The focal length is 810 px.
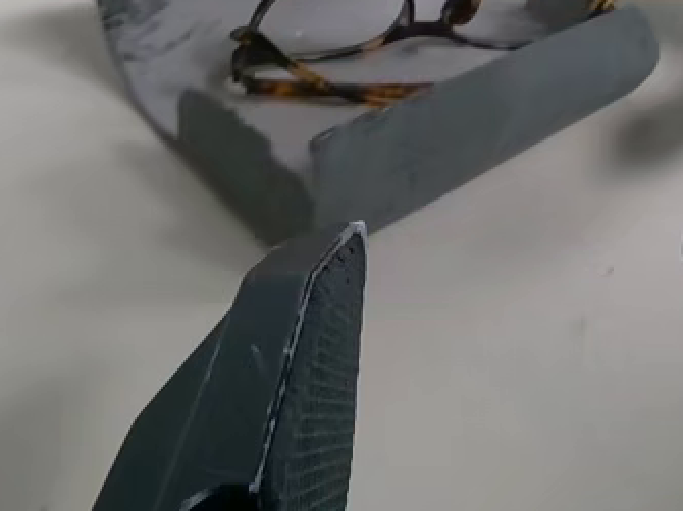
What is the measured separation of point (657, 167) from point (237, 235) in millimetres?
129

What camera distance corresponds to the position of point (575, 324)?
0.195 metres

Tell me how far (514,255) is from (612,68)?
7.8 cm

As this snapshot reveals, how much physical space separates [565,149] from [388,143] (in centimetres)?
7.3

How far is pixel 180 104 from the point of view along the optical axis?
0.212 meters

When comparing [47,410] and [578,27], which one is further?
[578,27]

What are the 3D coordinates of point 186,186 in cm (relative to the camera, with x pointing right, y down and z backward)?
(-3.8, -1.8, -20.9)

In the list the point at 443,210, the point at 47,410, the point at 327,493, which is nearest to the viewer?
the point at 327,493

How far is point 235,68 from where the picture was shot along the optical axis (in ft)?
0.763

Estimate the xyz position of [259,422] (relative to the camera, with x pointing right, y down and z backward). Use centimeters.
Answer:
(-0.6, 1.3, -6.6)

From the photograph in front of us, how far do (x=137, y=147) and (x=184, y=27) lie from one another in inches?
1.69

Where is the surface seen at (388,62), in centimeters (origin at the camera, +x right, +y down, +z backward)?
(1.5, -6.1, -25.2)

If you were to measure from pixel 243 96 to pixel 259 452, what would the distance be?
7.03 inches

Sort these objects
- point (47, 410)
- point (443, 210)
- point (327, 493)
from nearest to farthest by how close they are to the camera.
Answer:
point (327, 493), point (47, 410), point (443, 210)

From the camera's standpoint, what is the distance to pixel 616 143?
0.242 metres

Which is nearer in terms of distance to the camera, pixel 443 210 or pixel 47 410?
pixel 47 410

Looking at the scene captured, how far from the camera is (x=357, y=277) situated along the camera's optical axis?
10.4 cm

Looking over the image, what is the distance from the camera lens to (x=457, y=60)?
0.258m

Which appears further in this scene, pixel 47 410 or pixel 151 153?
pixel 151 153

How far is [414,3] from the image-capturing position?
266 mm

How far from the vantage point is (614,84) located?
24.5 centimetres

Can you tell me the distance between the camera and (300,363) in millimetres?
74

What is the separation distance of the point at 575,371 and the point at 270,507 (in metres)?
0.137
